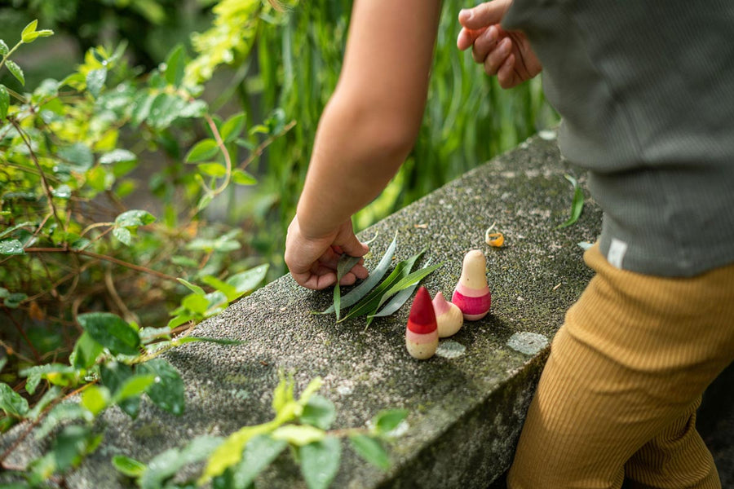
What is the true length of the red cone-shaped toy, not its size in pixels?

End to end, the red cone-shaped toy spans about 61 millimetres.

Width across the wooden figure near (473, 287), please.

The span of the wooden figure near (473, 287) from edge to edge is 29 millimetres.

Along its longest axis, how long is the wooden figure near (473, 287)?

The longest side of the wooden figure near (473, 287) is approximately 63 millimetres.

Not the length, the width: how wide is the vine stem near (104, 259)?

To fit around the vine stem near (104, 259), the fingers should spread 4 millimetres.

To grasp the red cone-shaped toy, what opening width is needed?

Edge to edge, the red cone-shaped toy spans 25 millimetres.

